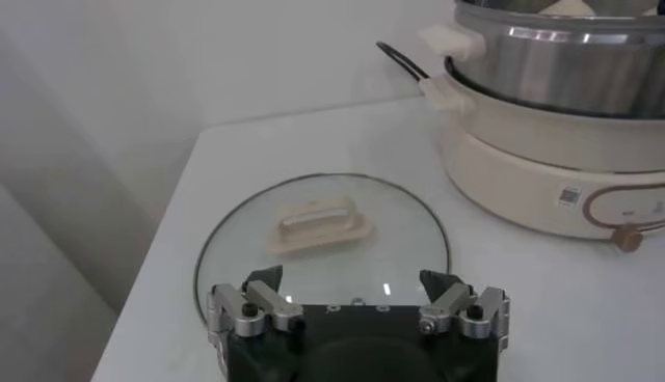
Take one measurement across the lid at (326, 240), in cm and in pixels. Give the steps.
Real span ≈ 27.6 cm
Edges: (204, 245), (445, 236)
Span in the image = √((445 - 204)² + (245 - 236)²) = 241 px
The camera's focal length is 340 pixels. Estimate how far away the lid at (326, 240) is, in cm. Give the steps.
Depth = focal length × real span / span in the image = 340 × 27.6 / 241 = 38.9 cm
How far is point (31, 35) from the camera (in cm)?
52.8
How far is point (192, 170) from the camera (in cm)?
54.8
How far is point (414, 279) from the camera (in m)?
0.33
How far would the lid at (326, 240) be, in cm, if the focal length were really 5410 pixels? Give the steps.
Depth = focal length × real span / span in the image = 5410 × 27.6 / 241 = 619.6 cm
